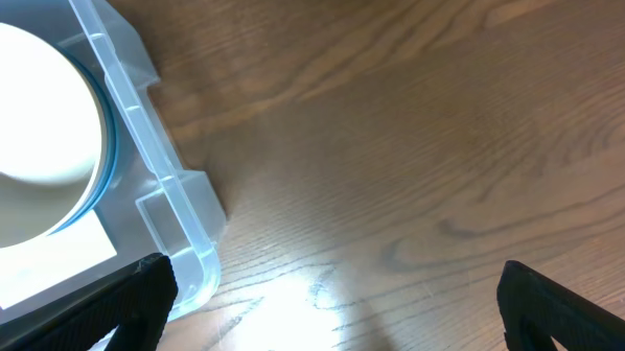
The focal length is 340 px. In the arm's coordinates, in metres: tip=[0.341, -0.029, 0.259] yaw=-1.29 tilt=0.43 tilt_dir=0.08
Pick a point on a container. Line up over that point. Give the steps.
Container: at (159, 210)
Going straight down, the gripper lands at: (309, 191)
Gap right in the image ≈ -0.153 m
Gap up in the image ≈ -0.019 m
Image right, in the arm's axes = (cos(yaw), sin(yaw)) = (cos(-1.29), sin(-1.29)) = (0.277, -0.961)
Image up, in the arm's axes = (-sin(yaw), cos(yaw)) = (0.961, 0.277)
Move = gap right × image right + gap up × image up = -0.153 × (0.277, -0.961) + (-0.019) × (0.961, 0.277) = (-0.061, 0.142) m
New position = tip + move = (0.341, -0.029) + (-0.061, 0.142) = (0.280, 0.113) m
Length of the move = √((-0.061)² + 0.142²) = 0.155 m
Lined up to begin with (within 0.02 m)? 0.155 ≥ 0.02, so no
